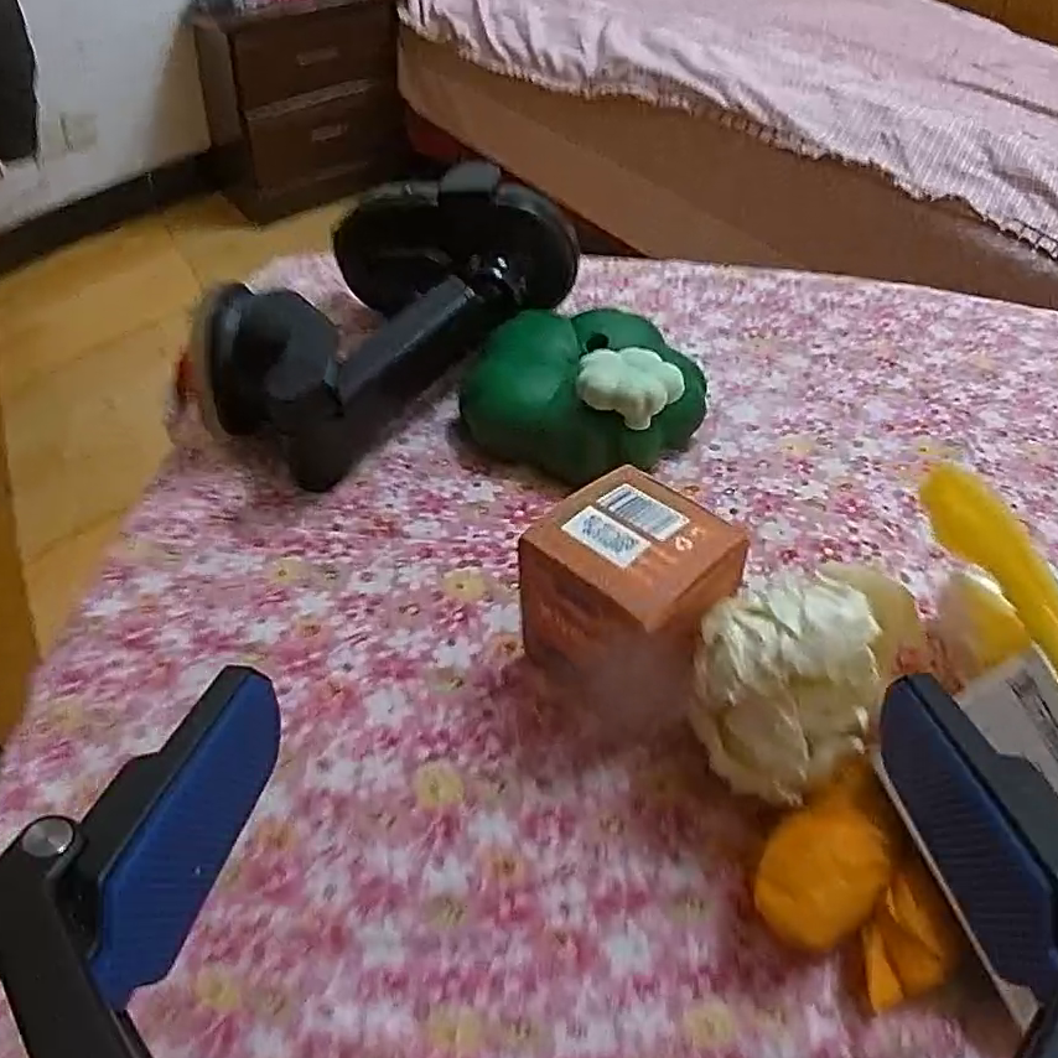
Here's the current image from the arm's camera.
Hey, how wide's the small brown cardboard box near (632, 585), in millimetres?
59 mm
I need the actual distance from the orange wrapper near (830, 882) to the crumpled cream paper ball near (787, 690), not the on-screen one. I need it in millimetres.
48 mm
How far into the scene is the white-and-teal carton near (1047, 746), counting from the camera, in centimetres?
14.1 cm
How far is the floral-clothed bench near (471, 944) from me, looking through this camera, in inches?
6.2 in
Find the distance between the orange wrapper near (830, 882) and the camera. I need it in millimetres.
149 mm
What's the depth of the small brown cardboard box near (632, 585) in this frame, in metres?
0.177 m
